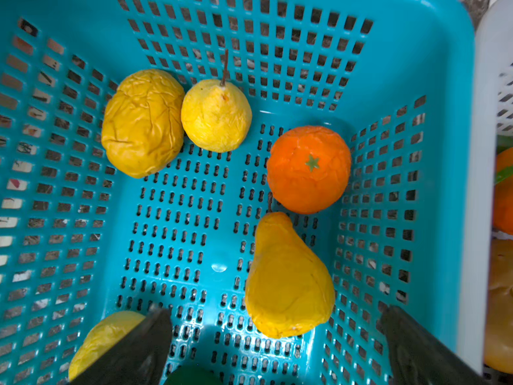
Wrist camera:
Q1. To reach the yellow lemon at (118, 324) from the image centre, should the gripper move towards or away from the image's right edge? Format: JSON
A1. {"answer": "away from"}

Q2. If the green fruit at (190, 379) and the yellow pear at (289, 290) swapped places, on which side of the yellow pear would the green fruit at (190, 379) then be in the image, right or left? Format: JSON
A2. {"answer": "right"}

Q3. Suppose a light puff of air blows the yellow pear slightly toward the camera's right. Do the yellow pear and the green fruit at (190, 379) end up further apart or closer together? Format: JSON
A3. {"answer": "further apart"}

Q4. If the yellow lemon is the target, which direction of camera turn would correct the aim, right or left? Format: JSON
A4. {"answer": "left"}

